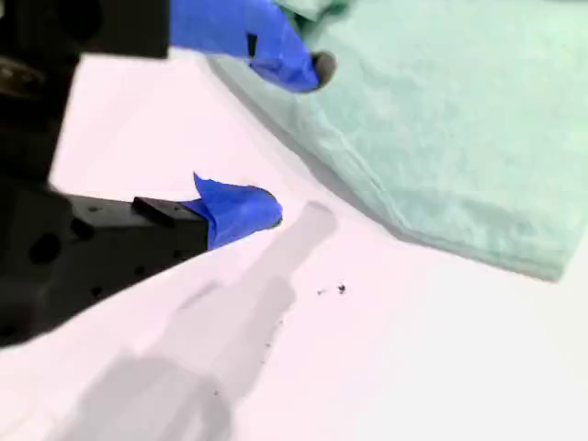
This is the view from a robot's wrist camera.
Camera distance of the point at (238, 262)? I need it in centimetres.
I'd estimate 16.7 centimetres.
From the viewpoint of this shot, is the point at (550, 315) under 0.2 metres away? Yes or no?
yes
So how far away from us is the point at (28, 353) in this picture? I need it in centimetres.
It's 16.3 centimetres away.
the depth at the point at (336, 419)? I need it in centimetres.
12.9 centimetres, roughly.
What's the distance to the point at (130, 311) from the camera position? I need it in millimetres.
Roughly 164 millimetres.
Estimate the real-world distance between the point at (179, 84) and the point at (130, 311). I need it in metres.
Close to 0.148 metres.
